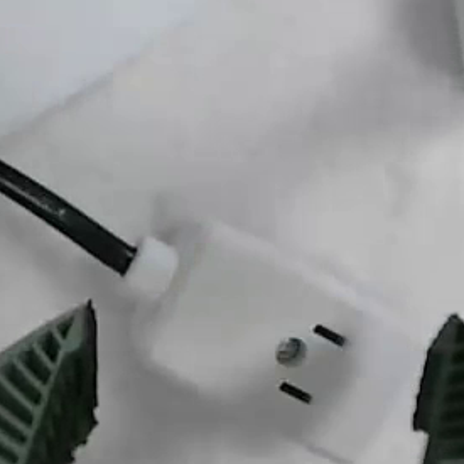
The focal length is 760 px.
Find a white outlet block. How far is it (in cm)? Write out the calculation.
Location: (238, 299)
Edges: (170, 288), (397, 397)
Apparent size = √((397 − 170)² + (397 − 288)²) = 252 px
Actual size ≈ 4.7 cm
Depth = focal length × actual size / apparent size = 760 × 4.7 / 252 = 14.2 cm
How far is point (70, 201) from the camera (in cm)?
14.8
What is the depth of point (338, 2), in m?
0.15
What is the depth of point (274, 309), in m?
0.14
